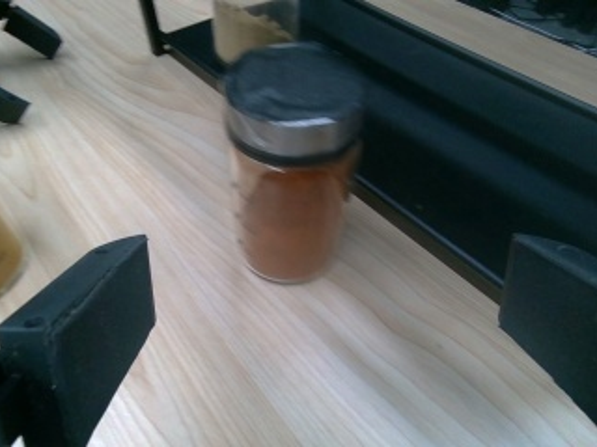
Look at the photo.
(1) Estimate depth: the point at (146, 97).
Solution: 28.7cm
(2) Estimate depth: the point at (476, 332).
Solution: 18.0cm
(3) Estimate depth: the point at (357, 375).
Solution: 16.3cm
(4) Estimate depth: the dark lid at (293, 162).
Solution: 14.1cm
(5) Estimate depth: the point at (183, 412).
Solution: 15.0cm
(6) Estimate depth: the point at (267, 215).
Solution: 16.2cm
